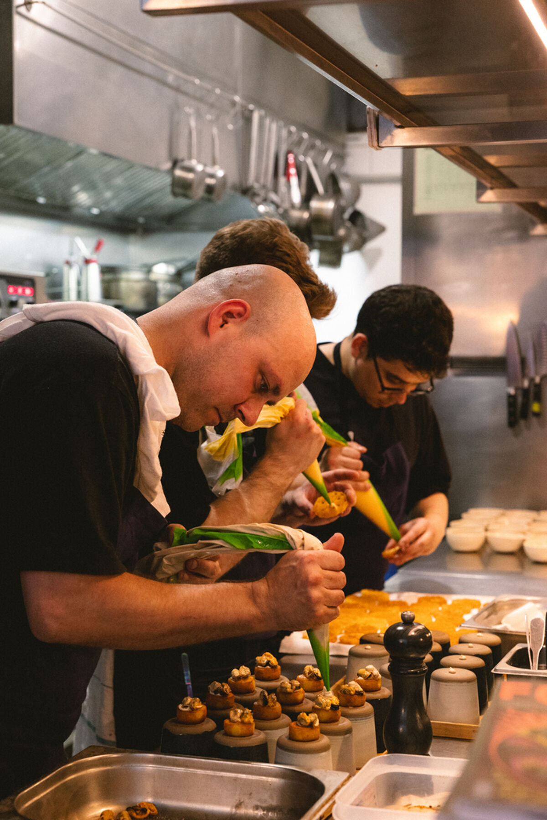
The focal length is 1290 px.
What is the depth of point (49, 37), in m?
3.345
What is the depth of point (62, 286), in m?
3.989
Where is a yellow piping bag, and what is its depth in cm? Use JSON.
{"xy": [363, 497], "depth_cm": 282.1}
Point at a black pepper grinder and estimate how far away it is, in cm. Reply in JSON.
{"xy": [407, 687], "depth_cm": 196.4}
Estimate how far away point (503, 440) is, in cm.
424.1
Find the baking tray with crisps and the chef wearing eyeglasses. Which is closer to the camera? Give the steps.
Baking tray with crisps: at (389, 612), depth ≈ 268.1 cm
Chef wearing eyeglasses: at (388, 422), depth ≈ 325.9 cm
Compare the depths: 268.1 < 325.9
Closer to the camera: baking tray with crisps
